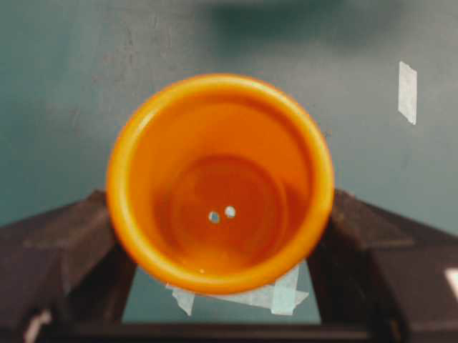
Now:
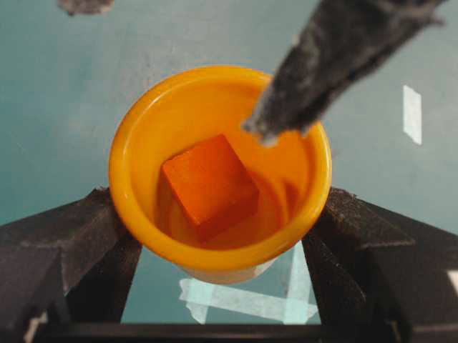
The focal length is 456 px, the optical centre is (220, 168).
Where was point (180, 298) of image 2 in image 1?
[167, 287]
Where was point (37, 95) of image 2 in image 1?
[15, 76]
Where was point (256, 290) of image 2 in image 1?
hidden
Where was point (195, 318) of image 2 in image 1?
[182, 307]
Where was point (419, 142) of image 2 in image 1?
[414, 122]
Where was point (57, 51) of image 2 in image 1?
[34, 28]
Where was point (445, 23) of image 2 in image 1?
out of view
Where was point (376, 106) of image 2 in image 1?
[370, 84]
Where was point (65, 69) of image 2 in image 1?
[43, 48]
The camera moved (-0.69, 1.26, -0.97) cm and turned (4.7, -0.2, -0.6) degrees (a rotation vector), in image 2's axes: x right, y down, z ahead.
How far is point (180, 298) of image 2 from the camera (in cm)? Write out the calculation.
Same point in image 1: (167, 287)
Lens distortion: small
Without the rotation = (167, 287) rotated by (-4.7, 0.2, 0.6) degrees = (166, 327)
Shift in y = 327 - 298 = 29 px
Pixels from centre = 327 - 168 = 159 px
Depth = (focal length * move down - pixels from centre * move ahead) / shift = (456 * 1.26 - 159 * (-0.97)) / 29 = (574.56 - (-154.23)) / 29 = 728.79 / 29 = 25.1 cm
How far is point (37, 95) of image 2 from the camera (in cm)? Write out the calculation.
Same point in image 1: (15, 76)
Lens distortion: small
Without the rotation = (15, 76) rotated by (-4.7, 0.2, 0.6) degrees = (20, 112)
Shift in x = 20 - 37 = -17 px
Pixels from centre = 20 - 220 = -200 px
Depth = (focal length * move right - pixels from centre * move ahead) / shift = (456 * (-0.69) - (-200) * (-0.97)) / (-17) = (-314.64 - 194) / (-17) = -508.64 / (-17) = 29.9 cm
